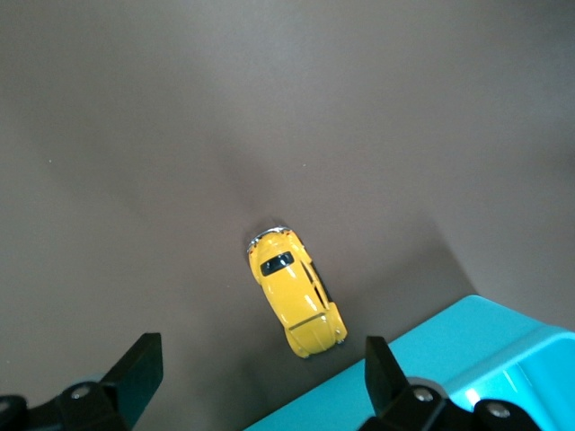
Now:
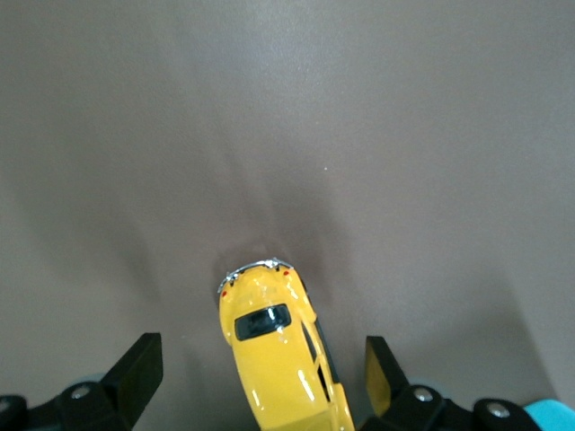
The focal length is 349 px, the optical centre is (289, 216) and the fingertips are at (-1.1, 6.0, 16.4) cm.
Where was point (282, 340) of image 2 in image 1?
[290, 273]
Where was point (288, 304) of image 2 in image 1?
[291, 251]
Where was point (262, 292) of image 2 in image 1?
[274, 246]
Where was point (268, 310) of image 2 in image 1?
[279, 256]
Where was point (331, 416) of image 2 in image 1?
[328, 319]
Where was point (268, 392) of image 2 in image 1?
[285, 304]
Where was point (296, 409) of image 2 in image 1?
[305, 312]
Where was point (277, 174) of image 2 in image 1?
[273, 173]
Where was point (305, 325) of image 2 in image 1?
[303, 263]
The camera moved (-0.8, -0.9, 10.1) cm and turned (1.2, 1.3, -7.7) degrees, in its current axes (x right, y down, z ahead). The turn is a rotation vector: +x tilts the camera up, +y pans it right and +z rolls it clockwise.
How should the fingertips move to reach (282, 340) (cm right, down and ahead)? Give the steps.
Match in image 1: (290, 273)
Lens distortion: small
With the camera's turn undone = (290, 273) rotated by (-1.2, -1.3, 7.7) degrees = (274, 280)
Shift in y = 280 − 340 = -60 px
Pixels from centre = 280 − 216 = 64 px
Depth = (focal length × move down − pixels from centre × move ahead) ÷ shift = (349 × (-0.9) − 64 × 10.1) ÷ (-60) = (-314.1 − 646.4) ÷ (-60) = -960.5 ÷ (-60) = 16.0 cm
Right of the camera = (x − centre x) × depth ÷ focal length = (282 − 289) × 16.0 ÷ 349 = -0.3 cm
Down from the camera = (y − centre y) × depth ÷ focal length = (340 − 216) × 16.0 ÷ 349 = 5.7 cm
From the fingertips = (right, down, depth) − fingertips = (-0.3, 5.7, 16.0) − (-1.1, 6.0, 16.4) = (0.8, -0.3, -0.4) cm
Between the fingers? yes
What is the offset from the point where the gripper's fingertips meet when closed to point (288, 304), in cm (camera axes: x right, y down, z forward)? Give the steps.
Match in image 1: (291, 251)
Lens distortion: small
With the camera's turn undone = (291, 251) rotated by (-1.2, -1.3, 7.7) degrees = (278, 258)
Shift in y = 258 − 304 = -46 px
Pixels from centre = 258 − 216 = 42 px
Depth = (focal length × move down − pixels from centre × move ahead) ÷ shift = (349 × (-0.9) − 42 × 10.1) ÷ (-46) = (-314.1 − 424.2) ÷ (-46) = -738.3 ÷ (-46) = 16.1 cm
Right of the camera = (x − centre x) × depth ÷ focal length = (288 − 289) × 16.1 ÷ 349 = 0.0 cm
Down from the camera = (y − centre y) × depth ÷ focal length = (304 − 216) × 16.1 ÷ 349 = 4.1 cm
From the fingertips = (right, down, depth) − fingertips = (0.0, 4.1, 16.1) − (-1.1, 6.0, 16.4) = (1.1, -1.9, -0.3) cm
Between the fingers? no
